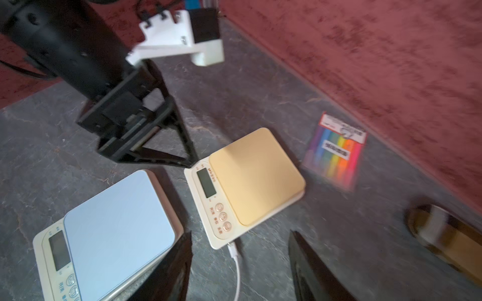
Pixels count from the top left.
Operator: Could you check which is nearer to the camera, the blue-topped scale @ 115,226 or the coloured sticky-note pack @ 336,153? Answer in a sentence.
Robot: When the blue-topped scale @ 115,226 and the coloured sticky-note pack @ 336,153 are compared by distance to the camera, the closer is the blue-topped scale.
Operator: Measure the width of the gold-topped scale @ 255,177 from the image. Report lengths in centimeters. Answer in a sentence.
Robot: The physical width of the gold-topped scale @ 255,177 comes out to 17.5 centimeters.
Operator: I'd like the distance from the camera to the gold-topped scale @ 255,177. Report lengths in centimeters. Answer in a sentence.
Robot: The gold-topped scale @ 255,177 appears at a camera distance of 28.2 centimeters.
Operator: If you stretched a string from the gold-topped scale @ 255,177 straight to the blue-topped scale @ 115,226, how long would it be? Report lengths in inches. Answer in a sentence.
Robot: The gold-topped scale @ 255,177 and the blue-topped scale @ 115,226 sit about 8.6 inches from each other.
